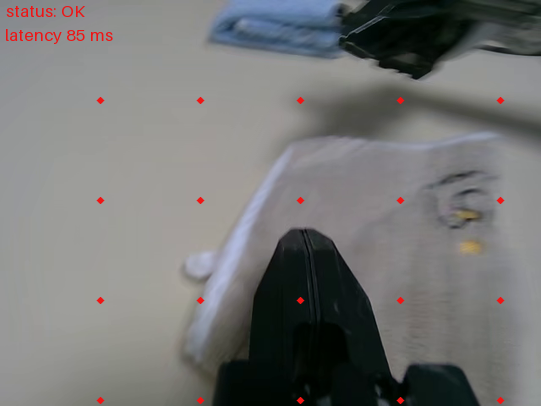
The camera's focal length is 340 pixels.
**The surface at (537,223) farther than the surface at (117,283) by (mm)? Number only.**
71

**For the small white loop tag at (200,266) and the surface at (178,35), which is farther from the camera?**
surface at (178,35)

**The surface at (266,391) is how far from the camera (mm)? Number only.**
64

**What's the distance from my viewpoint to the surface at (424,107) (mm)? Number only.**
367

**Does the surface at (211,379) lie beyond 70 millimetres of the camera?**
yes

